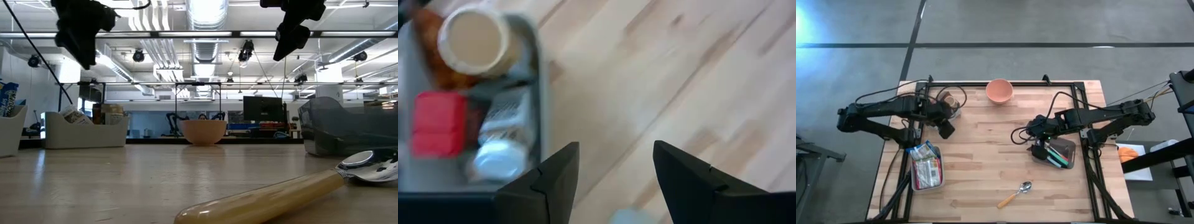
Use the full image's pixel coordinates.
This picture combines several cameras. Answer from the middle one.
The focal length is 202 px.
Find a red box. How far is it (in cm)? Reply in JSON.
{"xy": [438, 122], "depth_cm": 19.9}
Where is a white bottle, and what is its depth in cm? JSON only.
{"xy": [498, 157], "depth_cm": 18.3}
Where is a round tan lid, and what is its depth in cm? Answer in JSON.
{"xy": [471, 40], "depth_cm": 16.9}
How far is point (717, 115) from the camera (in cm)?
29.0
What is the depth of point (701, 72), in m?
0.291
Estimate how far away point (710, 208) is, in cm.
6.0
